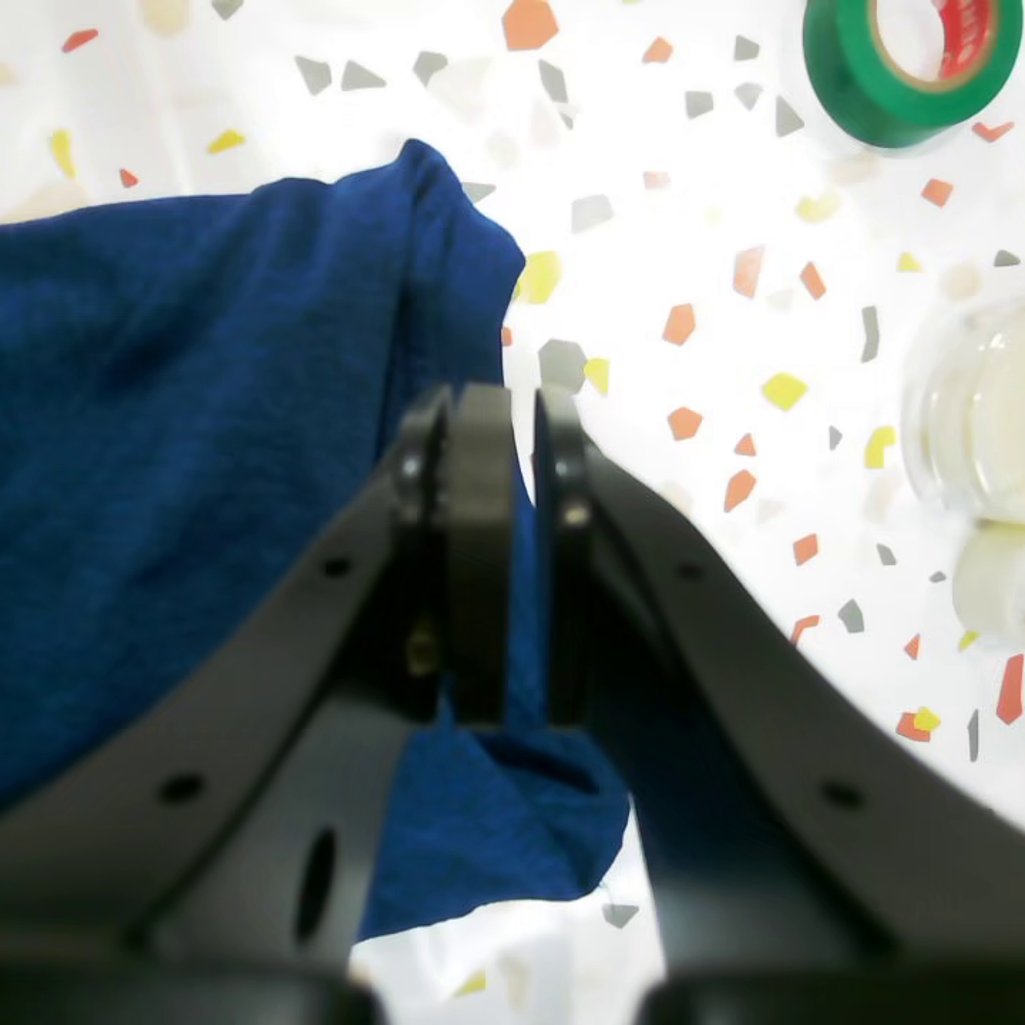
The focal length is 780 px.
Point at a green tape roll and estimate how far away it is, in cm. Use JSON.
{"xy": [890, 108], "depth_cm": 19.9}
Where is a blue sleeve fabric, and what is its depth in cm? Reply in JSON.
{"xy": [49, 414], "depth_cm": 16.6}
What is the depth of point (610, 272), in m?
0.198
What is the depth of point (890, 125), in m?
0.203
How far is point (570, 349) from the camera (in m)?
0.198
